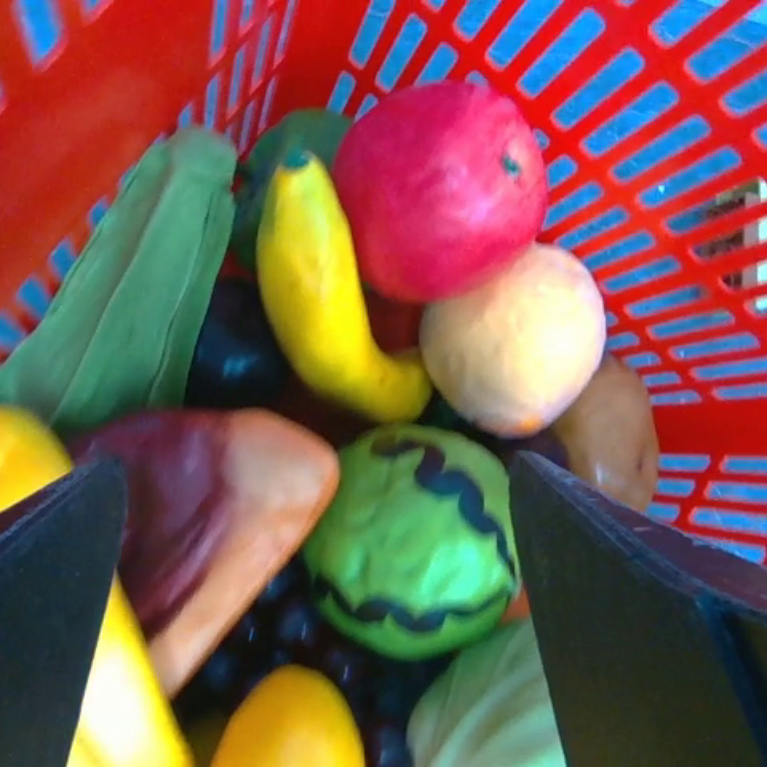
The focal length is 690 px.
The distance separating the pale round cabbage @ <480, 726> from the fingertips is 4 inches.
